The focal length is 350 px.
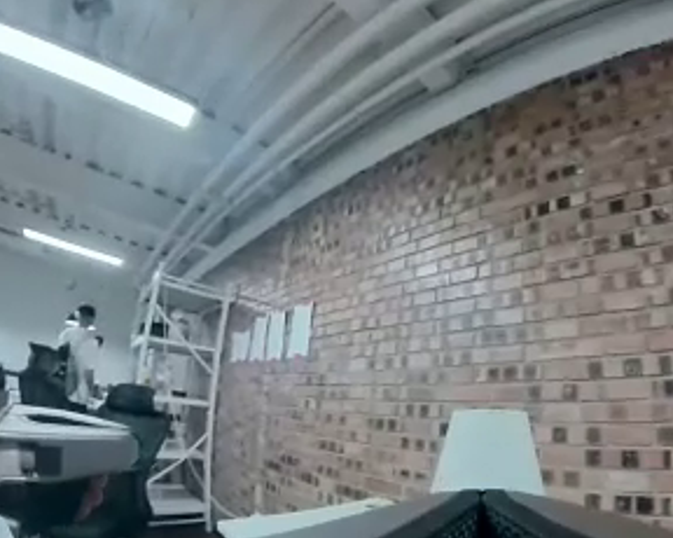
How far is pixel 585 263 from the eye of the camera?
32.71 inches

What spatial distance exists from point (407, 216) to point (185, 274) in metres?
4.203

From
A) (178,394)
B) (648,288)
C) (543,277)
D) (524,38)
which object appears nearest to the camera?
(648,288)

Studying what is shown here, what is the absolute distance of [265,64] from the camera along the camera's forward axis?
221.1cm

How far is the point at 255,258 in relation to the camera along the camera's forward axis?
295.7 cm

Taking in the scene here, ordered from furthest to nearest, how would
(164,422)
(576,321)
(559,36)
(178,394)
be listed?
1. (178,394)
2. (164,422)
3. (559,36)
4. (576,321)

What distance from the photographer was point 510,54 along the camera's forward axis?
140.8cm

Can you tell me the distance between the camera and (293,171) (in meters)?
2.836

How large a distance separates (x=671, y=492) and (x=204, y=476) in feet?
10.036

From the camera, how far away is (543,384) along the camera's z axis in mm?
824

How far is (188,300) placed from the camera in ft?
10.240

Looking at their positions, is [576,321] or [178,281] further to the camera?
[178,281]

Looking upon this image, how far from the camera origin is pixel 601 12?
1.062 meters

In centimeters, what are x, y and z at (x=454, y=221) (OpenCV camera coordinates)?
(44.4, -19.5, 132.4)

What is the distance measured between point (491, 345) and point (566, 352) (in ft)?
0.833

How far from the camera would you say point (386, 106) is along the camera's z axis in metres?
2.093

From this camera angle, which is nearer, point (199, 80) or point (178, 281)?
point (199, 80)

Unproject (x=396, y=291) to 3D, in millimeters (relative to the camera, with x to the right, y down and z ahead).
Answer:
(241, 90, 1469)

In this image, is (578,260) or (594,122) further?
(594,122)

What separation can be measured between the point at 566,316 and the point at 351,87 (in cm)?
141.7

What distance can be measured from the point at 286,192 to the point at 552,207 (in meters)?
2.182

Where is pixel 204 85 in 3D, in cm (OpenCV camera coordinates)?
(-95.3, -122.6, 243.9)

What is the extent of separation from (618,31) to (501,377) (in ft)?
4.676
